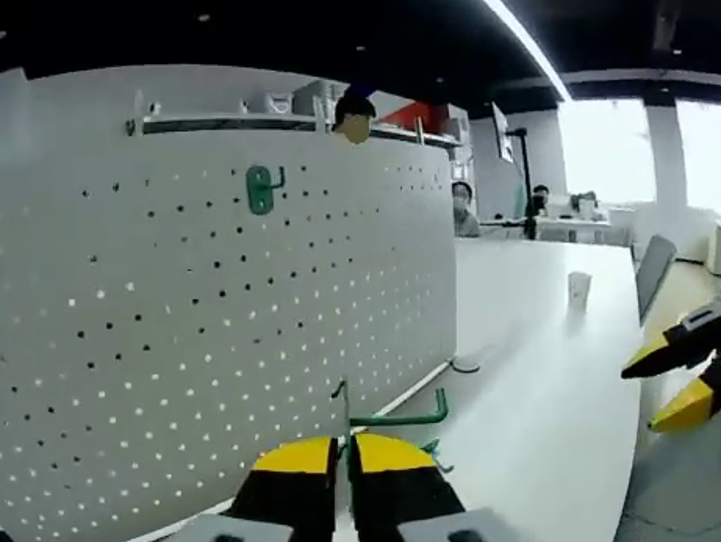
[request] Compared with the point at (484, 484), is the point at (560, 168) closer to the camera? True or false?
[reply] false
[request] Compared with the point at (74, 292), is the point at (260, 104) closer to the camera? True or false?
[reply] false
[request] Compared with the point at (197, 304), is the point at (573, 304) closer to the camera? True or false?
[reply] false
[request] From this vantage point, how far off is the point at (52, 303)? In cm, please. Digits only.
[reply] 16.1
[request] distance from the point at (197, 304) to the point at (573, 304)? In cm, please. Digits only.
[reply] 85.2
